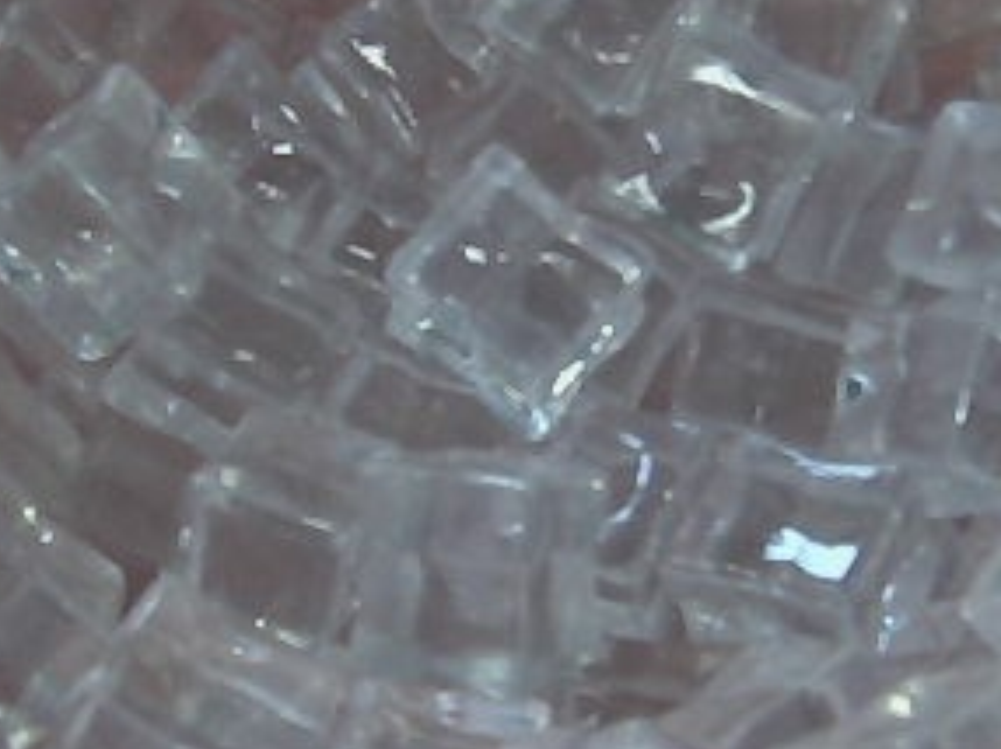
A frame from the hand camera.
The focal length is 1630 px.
At which pixel can you see any ice, and how far away, in centimetres? (558, 400), 19.2 cm
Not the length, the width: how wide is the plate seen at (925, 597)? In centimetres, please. Plate not visible.
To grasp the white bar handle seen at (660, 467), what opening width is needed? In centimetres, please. Not in frame.
